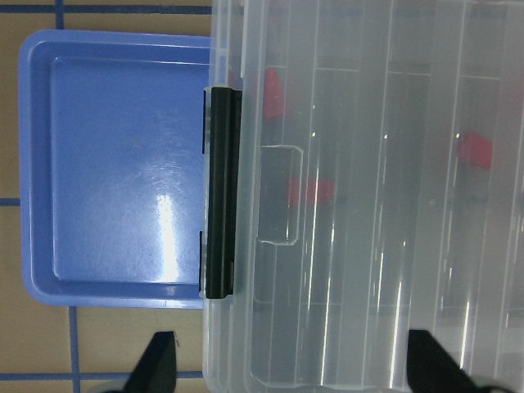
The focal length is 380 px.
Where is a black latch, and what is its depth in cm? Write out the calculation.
Position in the image: (226, 100)
Endpoints: (215, 298), (226, 87)
Apparent size = √((226 - 215)² + (298 - 87)²) = 211 px
Real size ≈ 17.6 cm
Distance from the camera = focal length × real size / apparent size = 380 × 17.6 / 211 = 31.7 cm
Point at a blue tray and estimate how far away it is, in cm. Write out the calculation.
Position in the image: (111, 160)
Endpoints: (106, 305), (115, 32)
Apparent size = √((115 - 106)² + (305 - 32)²) = 273 px
Real size ≈ 33.2 cm
Distance from the camera = focal length × real size / apparent size = 380 × 33.2 / 273 = 46.2 cm
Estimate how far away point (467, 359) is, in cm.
35.8
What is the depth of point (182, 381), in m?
0.512
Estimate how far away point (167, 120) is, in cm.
48.1
